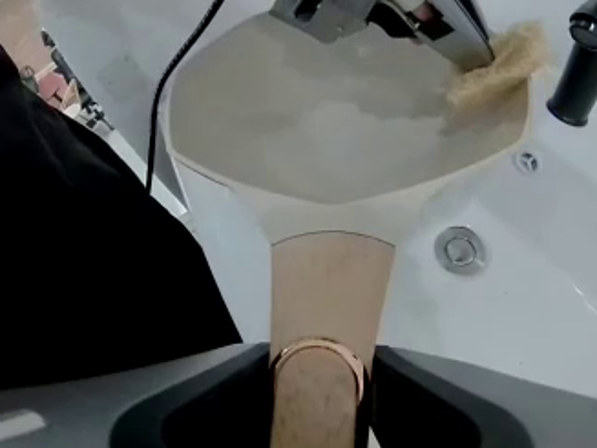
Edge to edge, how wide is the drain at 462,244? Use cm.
I'd say 5.5 cm.
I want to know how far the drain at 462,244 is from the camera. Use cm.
I'd say 27.2 cm.
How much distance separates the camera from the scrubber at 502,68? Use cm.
It's roughly 17.2 cm from the lens.
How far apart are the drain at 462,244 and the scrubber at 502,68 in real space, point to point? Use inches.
Best guess: 6.8 in.
